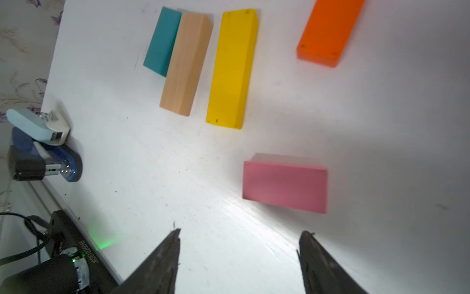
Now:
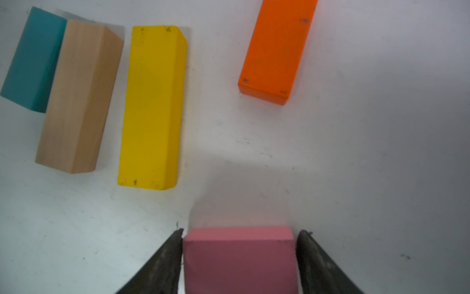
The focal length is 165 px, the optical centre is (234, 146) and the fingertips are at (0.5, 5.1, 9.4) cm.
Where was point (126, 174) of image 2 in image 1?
[211, 114]
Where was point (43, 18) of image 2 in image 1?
[168, 13]
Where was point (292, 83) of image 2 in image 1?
[343, 46]
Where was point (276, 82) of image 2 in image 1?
[329, 46]
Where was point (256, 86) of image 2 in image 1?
[311, 50]
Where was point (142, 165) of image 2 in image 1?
[221, 111]
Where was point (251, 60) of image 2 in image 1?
[309, 30]
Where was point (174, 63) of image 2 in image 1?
[249, 37]
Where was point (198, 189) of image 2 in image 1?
[256, 133]
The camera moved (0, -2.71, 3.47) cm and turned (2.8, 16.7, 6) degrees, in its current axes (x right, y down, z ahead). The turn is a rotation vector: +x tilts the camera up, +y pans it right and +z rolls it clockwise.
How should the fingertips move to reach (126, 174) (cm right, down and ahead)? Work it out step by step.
In image 1: (211, 114)
Lens distortion: small, but non-square pixels can throw off triangulation
Depth by eye ≈ 9.4 cm
Right of the camera = (x − centre x) × depth / focal length = (126 − 234) × 9.4 / 165 = -6.2 cm
Down from the camera = (y − centre y) × depth / focal length = (174 − 146) × 9.4 / 165 = 1.6 cm
Offset = (right, down, depth) − fingertips = (-6.2, 1.6, 9.4) − (0.5, 5.1, 9.4) = (-6.7, -3.5, 0.0) cm
Is that point where the fingertips would close? no
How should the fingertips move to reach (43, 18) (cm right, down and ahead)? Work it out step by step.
In image 1: (168, 13)
Lens distortion: small
Corrected for the turn = (168, 13) rotated by (-2.8, -16.7, -6) degrees = (91, 13)
Disparity in x = 91 − 43 = 48 px
Pixels from centre = 91 − 234 = -143 px
Depth = (focal length × move right − pixels from centre × move ahead) / disparity = (165 × 0 − (-143) × 3.47) / 48 = (0 − (-496.21)) / 48 = 496.21 / 48 = 10.3 cm
Right of the camera ≈ -12.0 cm
Down from the camera ≈ -7.5 cm
Offset = (right, down, depth) − fingertips = (-12.0, -7.5, 10.3) − (0.5, 5.1, 9.4) = (-12.5, -12.6, 0.9) cm
Is that point where the fingertips would close? no
